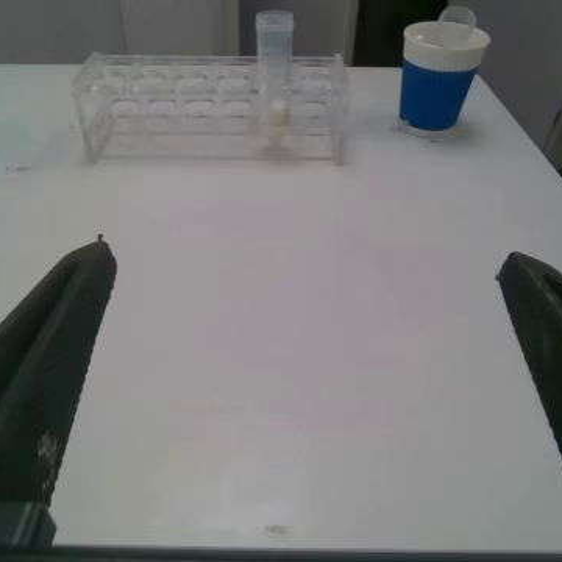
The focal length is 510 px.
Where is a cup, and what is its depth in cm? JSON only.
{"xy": [441, 67], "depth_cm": 46.0}
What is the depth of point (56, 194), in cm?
43.3
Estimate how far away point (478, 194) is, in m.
0.435
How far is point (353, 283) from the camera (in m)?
0.355
